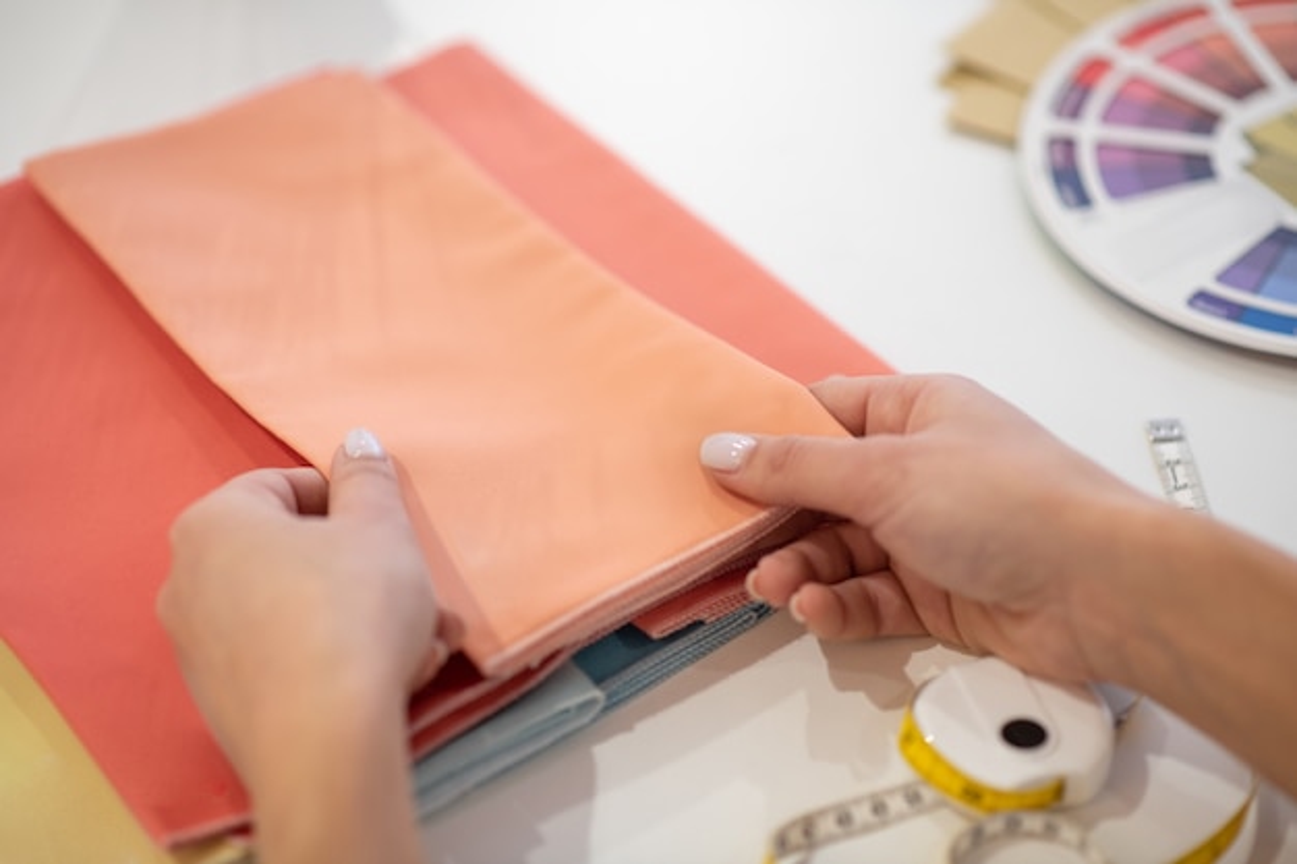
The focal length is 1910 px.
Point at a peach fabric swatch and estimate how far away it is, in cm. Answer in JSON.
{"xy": [440, 353], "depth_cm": 69.2}
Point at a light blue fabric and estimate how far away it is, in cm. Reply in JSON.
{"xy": [568, 703], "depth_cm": 59.2}
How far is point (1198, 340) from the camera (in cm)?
74.2
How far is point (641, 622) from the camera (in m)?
0.612
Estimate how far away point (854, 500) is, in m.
0.603
